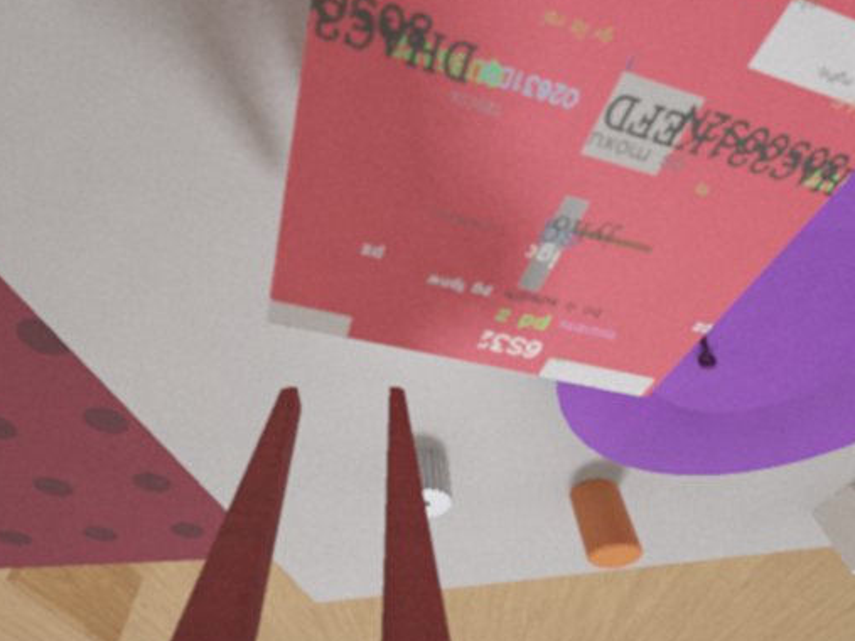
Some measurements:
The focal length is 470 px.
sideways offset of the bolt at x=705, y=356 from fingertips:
Right: 14.5 cm
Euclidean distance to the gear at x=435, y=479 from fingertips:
13.3 cm
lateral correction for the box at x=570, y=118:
Right: 4.0 cm
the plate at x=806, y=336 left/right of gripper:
Right
